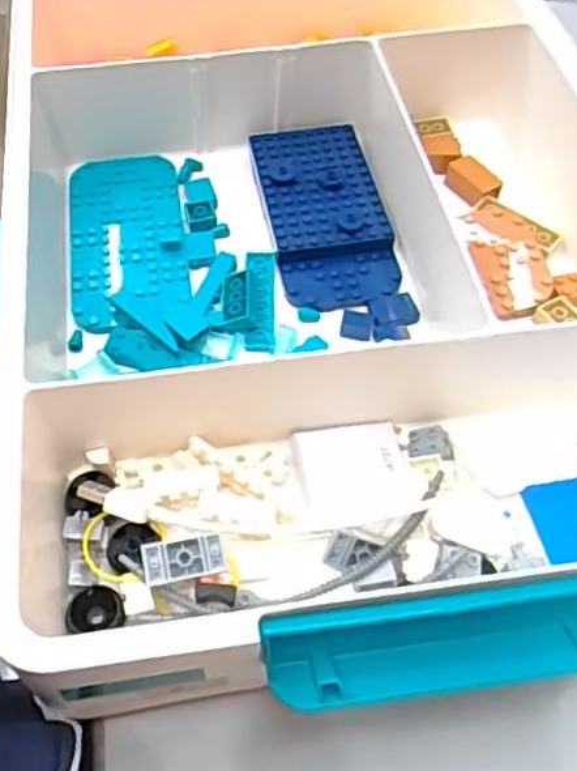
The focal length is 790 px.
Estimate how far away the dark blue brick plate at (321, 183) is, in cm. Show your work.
Edges: (302, 129), (333, 252)
Actual size ≈ 7.2 cm
Size in the image = √((333 − 302)² + (252 − 129)²) = 127 px
Depth = focal length × actual size / size in the image = 790 × 7.2 / 127 = 44.8 cm
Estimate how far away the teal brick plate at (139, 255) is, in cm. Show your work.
Edges: (110, 159), (109, 331)
Actual size ≈ 9.5 cm
Size in the image = √((110 − 109)² + (331 − 159)²) = 172 px
Depth = focal length × actual size / size in the image = 790 × 9.5 / 172 = 43.6 cm
